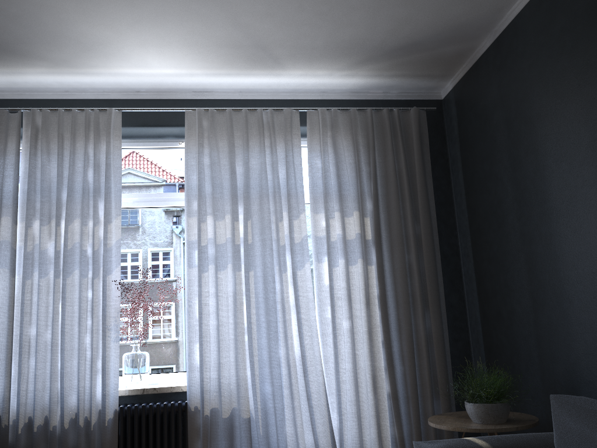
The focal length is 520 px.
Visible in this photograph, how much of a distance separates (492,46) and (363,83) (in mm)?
968

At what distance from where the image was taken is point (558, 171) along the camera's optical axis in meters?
2.77

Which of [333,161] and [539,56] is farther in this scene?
[333,161]

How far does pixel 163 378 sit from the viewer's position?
12.2ft

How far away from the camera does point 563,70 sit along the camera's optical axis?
2702mm

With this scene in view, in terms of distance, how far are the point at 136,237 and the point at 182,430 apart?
1.45 m

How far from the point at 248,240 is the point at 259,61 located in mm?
1243

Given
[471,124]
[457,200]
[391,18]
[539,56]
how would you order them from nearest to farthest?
1. [539,56]
2. [391,18]
3. [471,124]
4. [457,200]

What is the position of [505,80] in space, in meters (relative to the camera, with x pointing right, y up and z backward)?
(1.31, 0.96, -3.27)

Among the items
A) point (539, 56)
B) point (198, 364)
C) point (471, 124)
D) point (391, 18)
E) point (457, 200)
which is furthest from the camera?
point (457, 200)

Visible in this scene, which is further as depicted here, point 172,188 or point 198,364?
point 172,188

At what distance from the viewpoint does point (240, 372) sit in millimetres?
3400

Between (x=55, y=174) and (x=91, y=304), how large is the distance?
94 centimetres

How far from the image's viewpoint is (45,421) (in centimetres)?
325

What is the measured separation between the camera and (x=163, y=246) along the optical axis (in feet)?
12.9

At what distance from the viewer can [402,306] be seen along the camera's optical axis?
3635 mm

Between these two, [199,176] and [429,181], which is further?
[429,181]

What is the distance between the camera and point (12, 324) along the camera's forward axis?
10.9 feet

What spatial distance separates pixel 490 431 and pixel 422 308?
1.10 m

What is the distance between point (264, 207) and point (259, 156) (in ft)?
1.29

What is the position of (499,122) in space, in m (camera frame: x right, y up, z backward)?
(1.30, 0.71, -3.36)

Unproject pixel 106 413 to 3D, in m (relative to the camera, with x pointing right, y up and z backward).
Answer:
(-1.21, -1.14, -3.26)

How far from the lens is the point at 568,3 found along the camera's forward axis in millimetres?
2644
